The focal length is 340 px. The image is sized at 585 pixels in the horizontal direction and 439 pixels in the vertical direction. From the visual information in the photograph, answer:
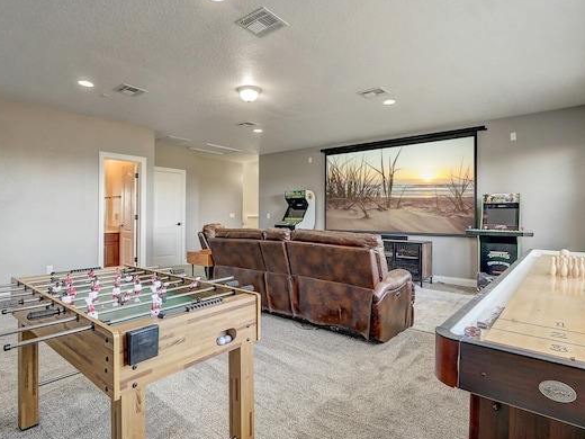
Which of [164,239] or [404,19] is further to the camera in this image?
[164,239]

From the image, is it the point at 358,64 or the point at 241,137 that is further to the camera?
the point at 241,137

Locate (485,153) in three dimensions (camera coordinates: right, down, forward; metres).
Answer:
(2.94, -1.01, 5.32)

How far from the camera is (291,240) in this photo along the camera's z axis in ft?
10.7

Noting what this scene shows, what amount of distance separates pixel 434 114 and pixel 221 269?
369 cm

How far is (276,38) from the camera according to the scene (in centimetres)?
277

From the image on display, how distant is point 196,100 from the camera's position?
4273mm

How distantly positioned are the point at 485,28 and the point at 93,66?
3.52 metres

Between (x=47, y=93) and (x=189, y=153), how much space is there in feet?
12.3

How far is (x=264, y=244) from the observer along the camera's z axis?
3.39 meters

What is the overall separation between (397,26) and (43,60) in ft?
10.6

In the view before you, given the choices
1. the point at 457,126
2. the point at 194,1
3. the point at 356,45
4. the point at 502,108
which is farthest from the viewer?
the point at 457,126

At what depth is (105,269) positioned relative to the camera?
2237 millimetres

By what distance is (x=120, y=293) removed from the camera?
63.8 inches

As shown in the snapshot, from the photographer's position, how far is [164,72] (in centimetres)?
340

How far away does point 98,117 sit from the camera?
196 inches

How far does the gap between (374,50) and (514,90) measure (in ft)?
6.89

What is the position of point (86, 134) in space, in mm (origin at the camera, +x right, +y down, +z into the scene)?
(-3144, -1288, 4920)

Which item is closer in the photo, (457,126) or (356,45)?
(356,45)

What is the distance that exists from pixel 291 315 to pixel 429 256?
309 centimetres

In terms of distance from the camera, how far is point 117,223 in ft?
22.8

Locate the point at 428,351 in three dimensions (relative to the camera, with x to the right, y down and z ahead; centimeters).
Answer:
(110, 108, 282)

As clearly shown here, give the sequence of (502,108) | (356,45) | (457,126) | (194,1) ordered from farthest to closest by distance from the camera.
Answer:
1. (457,126)
2. (502,108)
3. (356,45)
4. (194,1)
